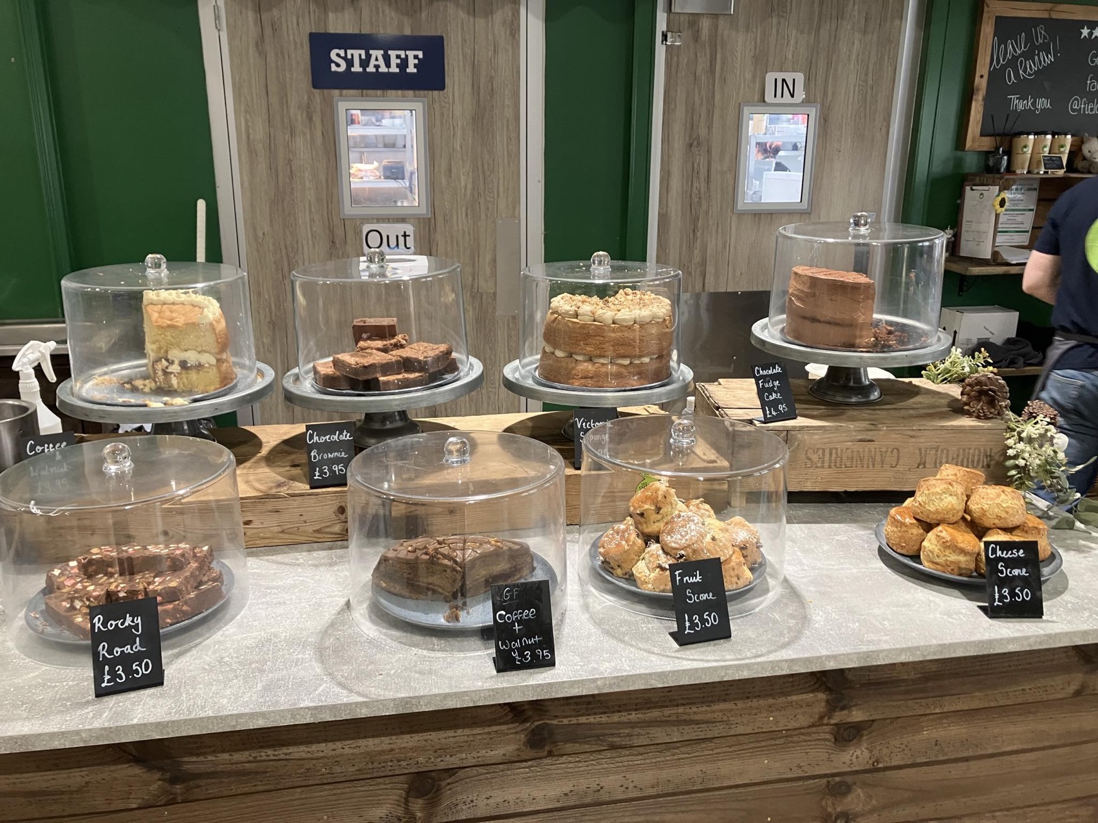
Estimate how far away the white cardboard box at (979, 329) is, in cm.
395.7
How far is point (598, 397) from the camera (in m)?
1.639
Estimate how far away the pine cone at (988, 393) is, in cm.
175.2
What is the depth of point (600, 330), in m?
1.701
